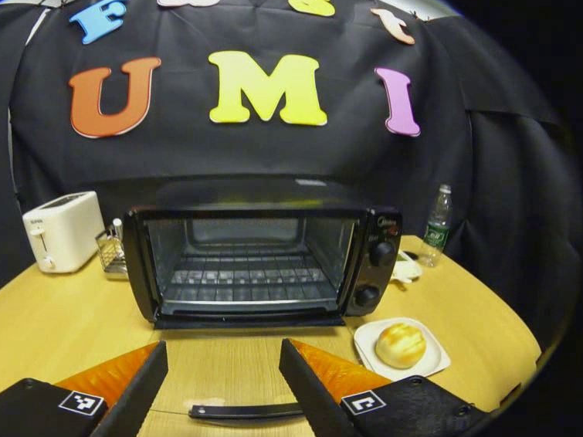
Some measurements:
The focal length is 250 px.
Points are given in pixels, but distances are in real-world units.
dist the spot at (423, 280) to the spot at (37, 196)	1.098 m
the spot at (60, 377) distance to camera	0.130 m
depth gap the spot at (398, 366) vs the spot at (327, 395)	0.154 m
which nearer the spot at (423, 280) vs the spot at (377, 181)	The spot at (423, 280)
